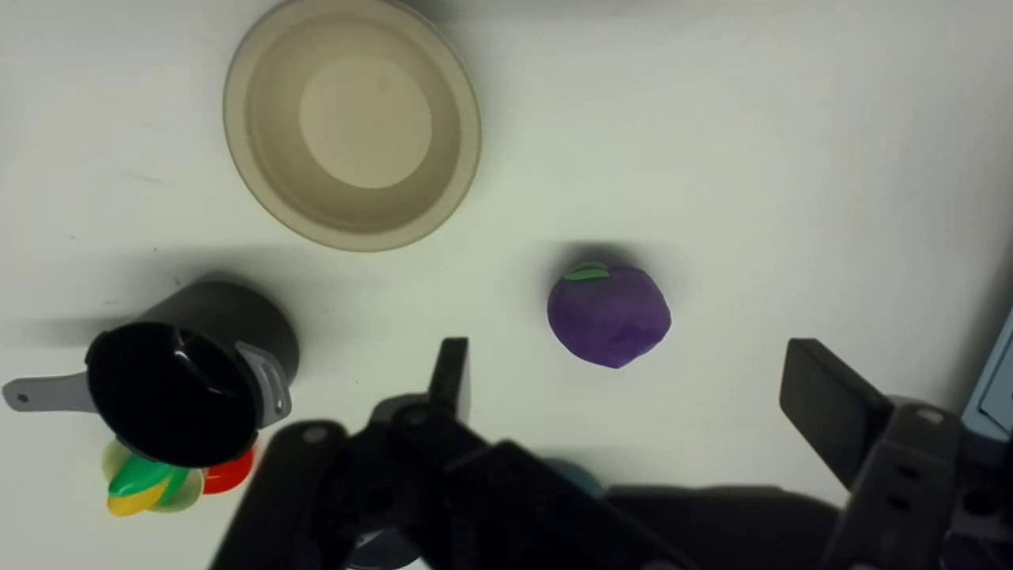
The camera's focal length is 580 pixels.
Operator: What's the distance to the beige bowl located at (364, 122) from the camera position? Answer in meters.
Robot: 0.387
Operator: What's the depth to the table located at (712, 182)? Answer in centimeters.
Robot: 40.5
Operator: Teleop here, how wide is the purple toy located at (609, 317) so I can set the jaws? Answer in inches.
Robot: 3.1
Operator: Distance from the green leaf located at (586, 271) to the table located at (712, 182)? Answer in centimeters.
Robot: 10.9
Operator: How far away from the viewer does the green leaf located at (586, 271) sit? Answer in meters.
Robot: 0.398
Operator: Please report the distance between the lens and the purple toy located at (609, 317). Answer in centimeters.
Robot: 37.7
